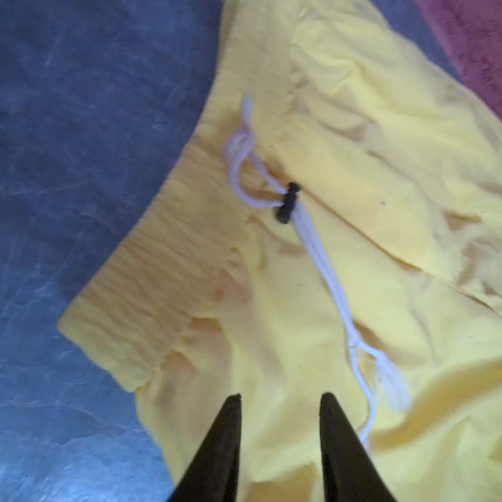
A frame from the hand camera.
Camera view: the pale drawstring near 329,277 left or right of the gripper? Answer in JSON.

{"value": "right"}

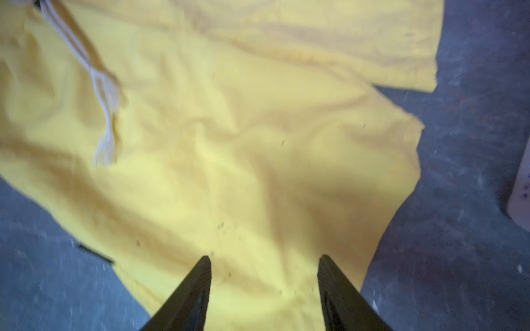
Camera view: the yellow shorts near 229,129 left or right of the gripper? Answer in JSON.

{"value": "left"}

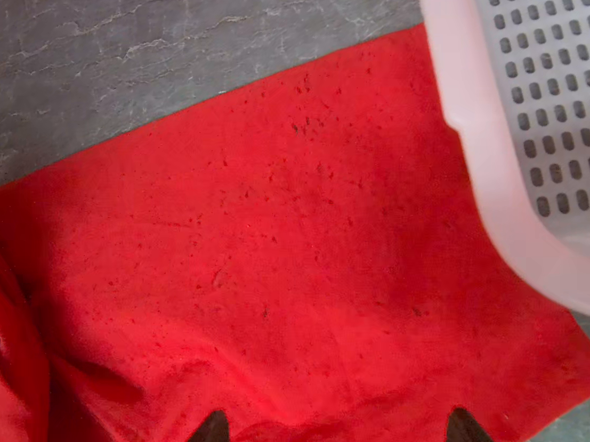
Camera view: the red shorts near 269,248 left or right of the gripper? Answer in JSON.

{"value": "left"}

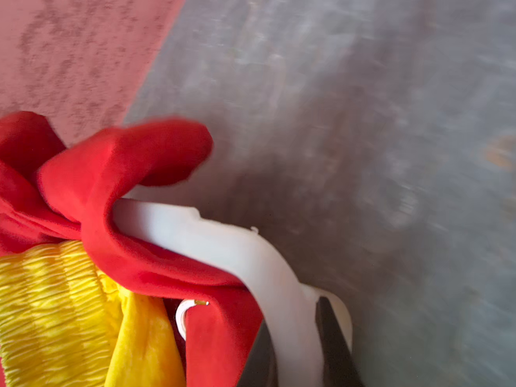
Camera view: the basket near 208,235 left or right of the gripper? Answer in JSON.

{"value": "left"}

